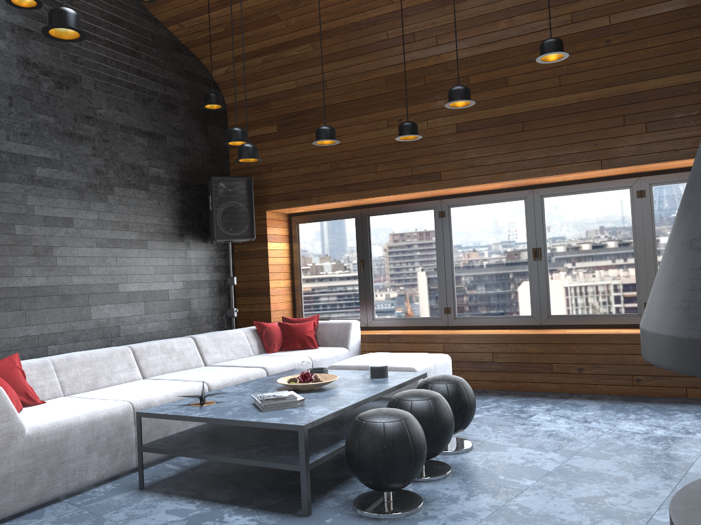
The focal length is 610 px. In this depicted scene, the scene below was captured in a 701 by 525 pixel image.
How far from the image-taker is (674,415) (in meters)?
4.41

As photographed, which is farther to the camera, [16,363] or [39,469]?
[16,363]

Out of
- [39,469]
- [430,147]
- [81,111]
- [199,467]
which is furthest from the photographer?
[430,147]

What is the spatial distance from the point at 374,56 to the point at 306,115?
1.01 metres

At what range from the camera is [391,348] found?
6237 millimetres

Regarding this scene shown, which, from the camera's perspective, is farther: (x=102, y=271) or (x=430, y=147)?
(x=430, y=147)

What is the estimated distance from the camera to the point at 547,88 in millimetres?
5512

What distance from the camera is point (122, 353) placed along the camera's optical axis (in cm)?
458

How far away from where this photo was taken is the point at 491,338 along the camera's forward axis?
5.74m

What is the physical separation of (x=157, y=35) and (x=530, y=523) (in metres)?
5.81

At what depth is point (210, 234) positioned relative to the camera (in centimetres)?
678

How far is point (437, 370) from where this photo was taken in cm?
485

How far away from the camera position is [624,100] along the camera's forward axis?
5200mm

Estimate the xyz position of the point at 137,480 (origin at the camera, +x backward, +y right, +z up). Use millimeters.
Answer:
(-3556, -1249, -1285)

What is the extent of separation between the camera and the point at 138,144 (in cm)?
603

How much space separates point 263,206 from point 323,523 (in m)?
4.71

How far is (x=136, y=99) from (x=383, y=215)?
2839 millimetres

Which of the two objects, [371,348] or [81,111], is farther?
[371,348]

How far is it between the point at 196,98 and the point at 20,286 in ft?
9.73

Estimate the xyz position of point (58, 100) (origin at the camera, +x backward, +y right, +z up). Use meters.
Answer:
(-5.27, -2.54, 1.40)

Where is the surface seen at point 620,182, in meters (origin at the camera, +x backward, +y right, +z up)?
(-5.63, 2.50, 0.73)

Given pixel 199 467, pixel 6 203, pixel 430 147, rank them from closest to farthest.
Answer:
pixel 199 467
pixel 6 203
pixel 430 147

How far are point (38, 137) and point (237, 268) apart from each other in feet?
8.88
